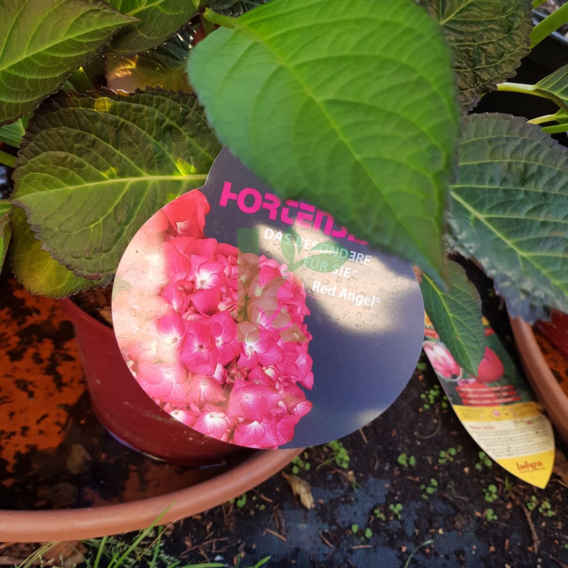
(1) Checking: how far is the red plastic flower pot at (136, 401) from my camera right now in cm?
Solution: 35.8 centimetres
(2) At what distance from the camera does the green hydrangea leaf at (108, 171) appear in cm?
Solution: 28.6 centimetres
(3) Does the surface at (493, 460) sit beyond the 82 centimetres mark from the camera? (yes/no)
Solution: No
(4) Say the depth of the surface at (73, 477). (Unit: cm)
Solution: 40.9 centimetres
(5) I wonder if the surface at (31, 143) is further away from the camera than the surface at (436, 308). (yes/no)
Solution: No
(6) Distance between the green hydrangea leaf at (108, 171) and the red plastic flower pot at (136, 401) please
(Unit: cm)
Solution: 12.1 centimetres
